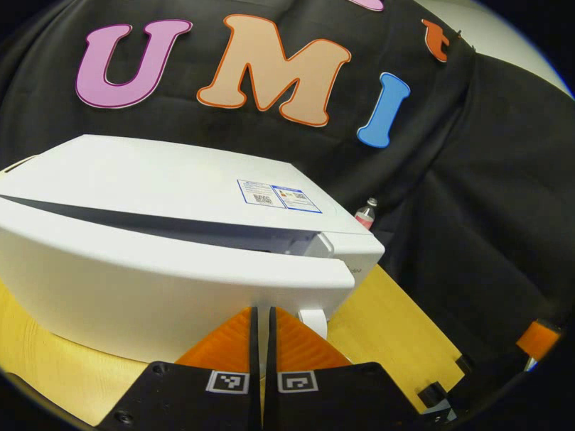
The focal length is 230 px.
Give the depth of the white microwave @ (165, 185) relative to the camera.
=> 17.5 centimetres
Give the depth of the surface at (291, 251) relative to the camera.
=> 19.8 centimetres
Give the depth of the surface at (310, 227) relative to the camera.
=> 19.3 centimetres
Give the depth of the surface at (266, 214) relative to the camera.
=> 18.8 centimetres
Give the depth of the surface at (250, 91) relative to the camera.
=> 44.3 centimetres
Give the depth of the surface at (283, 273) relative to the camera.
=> 12.5 centimetres
